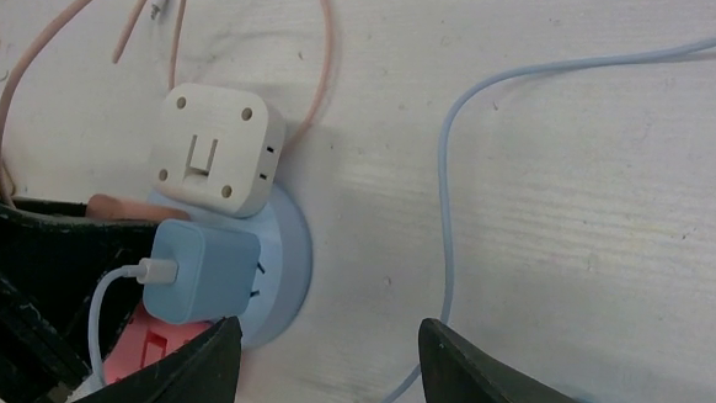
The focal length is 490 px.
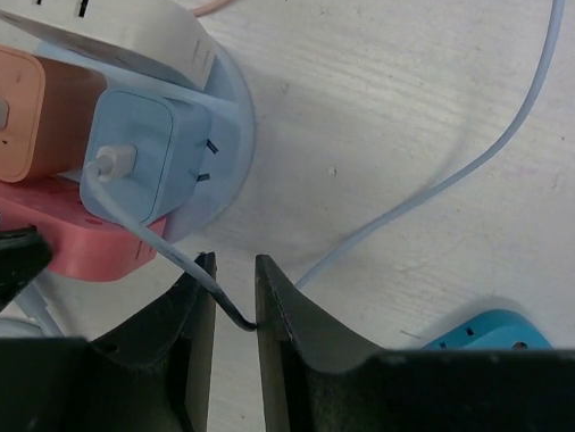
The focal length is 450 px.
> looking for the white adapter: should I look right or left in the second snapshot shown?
Left
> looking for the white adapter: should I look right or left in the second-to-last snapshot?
Left
